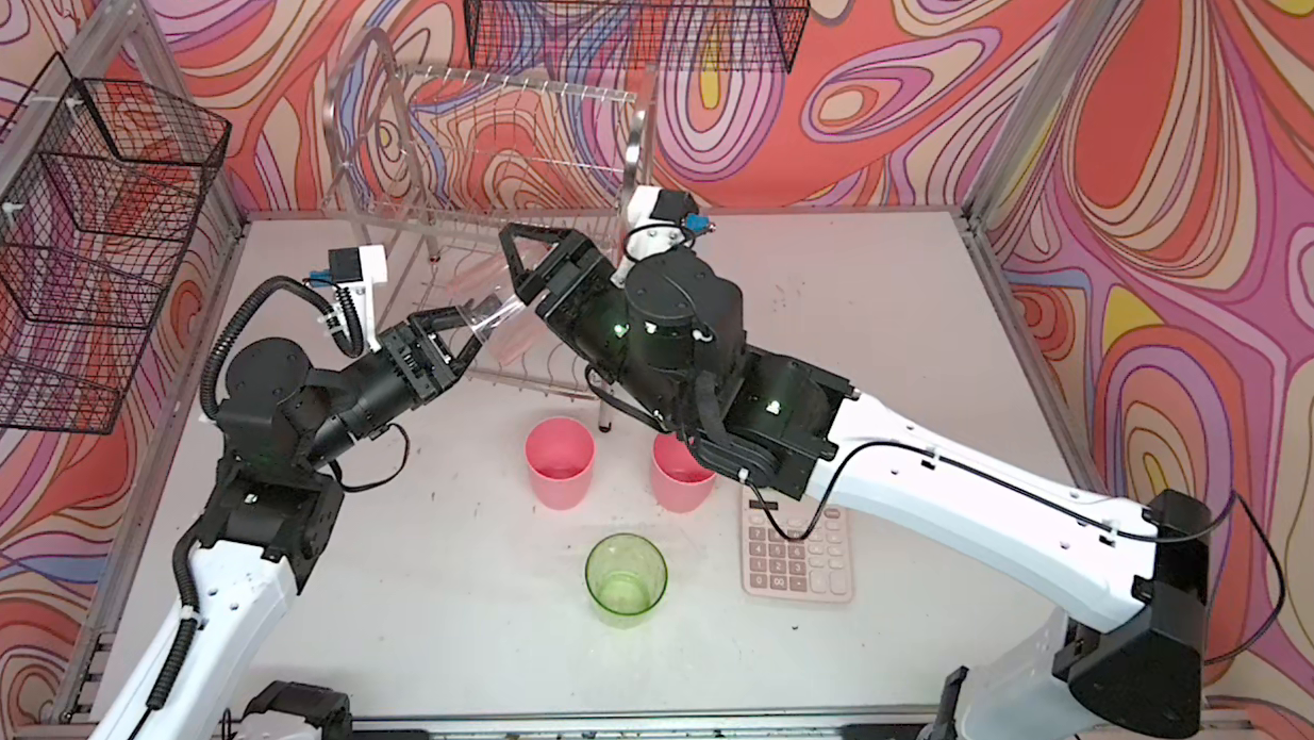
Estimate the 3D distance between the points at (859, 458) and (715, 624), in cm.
47.5
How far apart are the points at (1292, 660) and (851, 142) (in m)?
0.767
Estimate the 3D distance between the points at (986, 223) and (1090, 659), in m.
0.967
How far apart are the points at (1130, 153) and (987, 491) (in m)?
0.707
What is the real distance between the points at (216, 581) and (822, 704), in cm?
61.2
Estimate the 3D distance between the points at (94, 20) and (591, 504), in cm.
81.3
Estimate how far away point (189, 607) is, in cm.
48.9
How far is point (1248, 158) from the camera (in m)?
0.777
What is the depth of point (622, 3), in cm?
102.1
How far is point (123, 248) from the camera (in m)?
0.955
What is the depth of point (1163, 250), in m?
0.888
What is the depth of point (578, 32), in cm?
105.8
